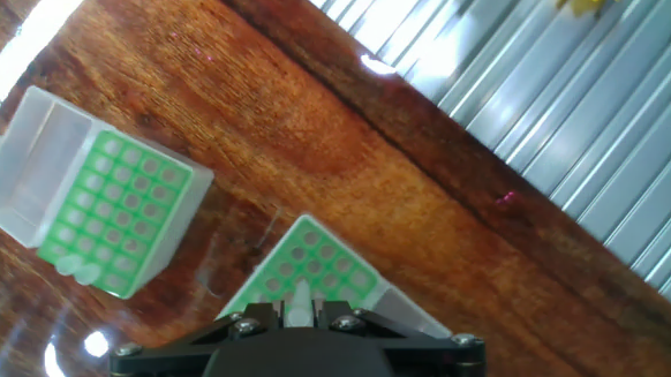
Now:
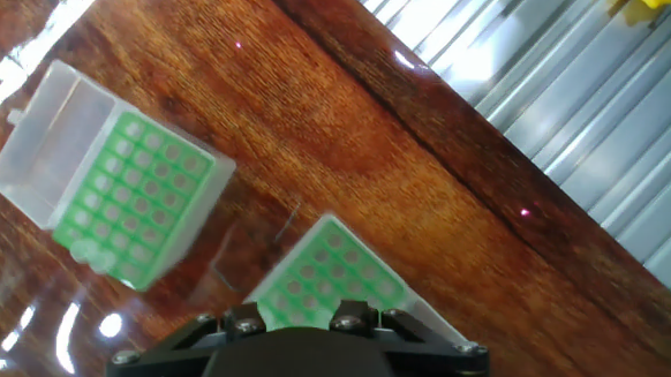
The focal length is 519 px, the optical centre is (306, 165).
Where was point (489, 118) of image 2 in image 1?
[451, 113]
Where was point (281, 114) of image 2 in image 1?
[255, 123]
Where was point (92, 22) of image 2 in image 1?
[64, 46]
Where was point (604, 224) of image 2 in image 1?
[565, 207]
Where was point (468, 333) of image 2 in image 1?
[443, 319]
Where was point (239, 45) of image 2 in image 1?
[209, 59]
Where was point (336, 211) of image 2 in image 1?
[311, 212]
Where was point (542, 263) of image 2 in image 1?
[510, 247]
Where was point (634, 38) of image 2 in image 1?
[582, 28]
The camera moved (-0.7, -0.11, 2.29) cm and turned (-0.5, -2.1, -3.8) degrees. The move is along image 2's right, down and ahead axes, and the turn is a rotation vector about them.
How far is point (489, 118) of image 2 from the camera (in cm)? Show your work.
Same point in image 1: (451, 113)
Lens distortion: small
Corrected for the turn = (451, 113) rotated by (0.5, 2.1, 3.8) degrees = (475, 118)
Disparity in x = 475 - 489 = -14 px
Pixels from centre = 475 - 306 = 169 px
Depth = (focal length * move right - pixels from centre * move ahead) / disparity = (519 * (-0.7) - 169 * 2.29) / (-14) = (-363.3 - 387.01) / (-14) = -750.31 / (-14) = 53.6 cm
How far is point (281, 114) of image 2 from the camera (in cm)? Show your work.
Same point in image 1: (255, 123)
Lens distortion: small
Corrected for the turn = (255, 123) rotated by (0.5, 2.1, 3.8) degrees = (277, 116)
Disparity in x = 277 - 281 = -4 px, too small to triangulate
Depth by eye: about 55.4 cm
